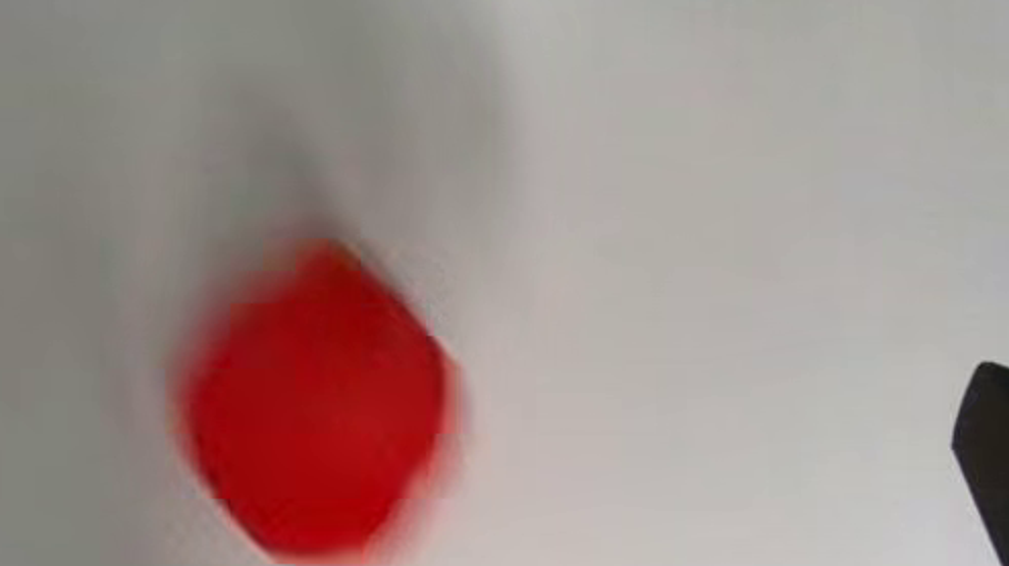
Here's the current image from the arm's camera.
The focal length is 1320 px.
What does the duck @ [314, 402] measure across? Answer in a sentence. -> Width-wise, the duck @ [314, 402] comes in at 4.2 cm.
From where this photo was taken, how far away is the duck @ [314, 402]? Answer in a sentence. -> The z-distance from the camera to the duck @ [314, 402] is 19.5 cm.
